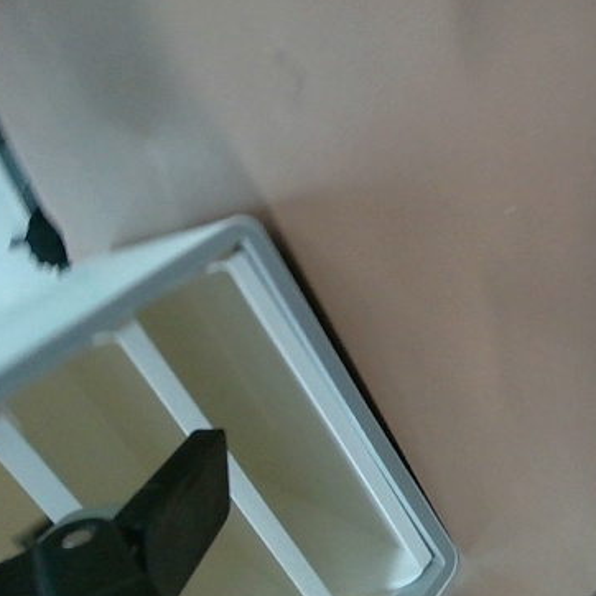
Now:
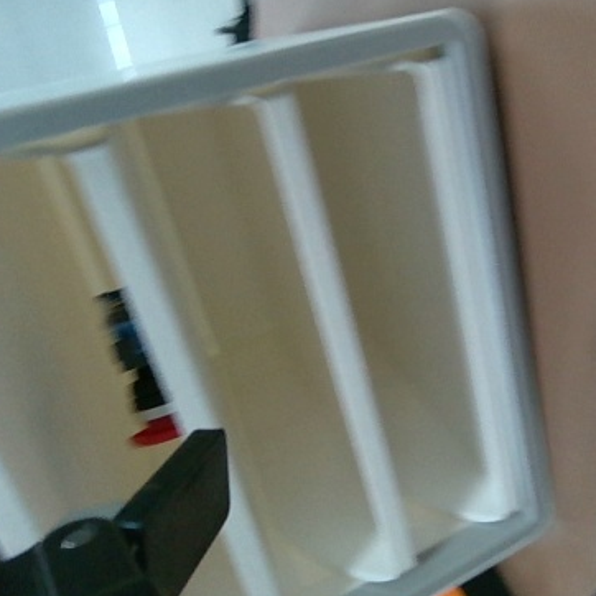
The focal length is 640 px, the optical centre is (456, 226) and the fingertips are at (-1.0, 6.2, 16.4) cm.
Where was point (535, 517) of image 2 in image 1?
[444, 561]
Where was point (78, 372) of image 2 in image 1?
out of view
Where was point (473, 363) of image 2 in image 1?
[349, 462]
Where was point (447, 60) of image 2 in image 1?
[243, 251]
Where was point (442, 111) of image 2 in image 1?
[254, 290]
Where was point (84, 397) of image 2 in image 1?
out of view
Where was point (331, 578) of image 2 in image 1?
out of view
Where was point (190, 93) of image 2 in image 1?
[56, 352]
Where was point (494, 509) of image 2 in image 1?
[413, 569]
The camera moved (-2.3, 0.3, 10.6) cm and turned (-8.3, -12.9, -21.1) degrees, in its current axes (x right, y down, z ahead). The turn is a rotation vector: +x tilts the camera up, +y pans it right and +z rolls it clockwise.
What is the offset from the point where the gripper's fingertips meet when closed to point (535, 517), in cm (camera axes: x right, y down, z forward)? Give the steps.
Match in image 1: (444, 561)
Lens distortion: small
Without the rotation = (444, 561) rotated by (8.3, 12.9, 21.1) degrees = (485, 453)
Shift in y = 453 − 517 = -64 px
Pixels from centre = 453 − 226 = 227 px
Depth = (focal length × move down − pixels from centre × move ahead) / shift = (640 × 0.3 − 227 × 10.6) / (-64) = (192 − 2406.2) / (-64) = -2214.2 / (-64) = 34.6 cm
Right of the camera = (x − centre x) × depth / focal length = (535 − 456) × 34.6 / 640 = 4.3 cm
Down from the camera = (y − centre y) × depth / focal length = (517 − 226) × 34.6 / 640 = 15.7 cm
Offset = (right, down, depth) − fingertips = (4.3, 15.7, 34.6) − (-1.0, 6.2, 16.4) = (5.3, 9.5, 18.2) cm
If I closed now, would that point be between the fingertips? no
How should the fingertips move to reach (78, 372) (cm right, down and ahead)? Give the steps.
Match in image 1: out of view, so can't triangulate
Depth by eye ≈ 33.8 cm
Right of the camera ≈ -20.2 cm
Down from the camera ≈ 7.8 cm
Offset = (right, down, depth) − fingertips = (-20.2, 7.8, 33.8) − (-1.0, 6.2, 16.4) = (-19.2, 1.6, 17.4) cm
If I closed now, would that point be between the fingertips? no
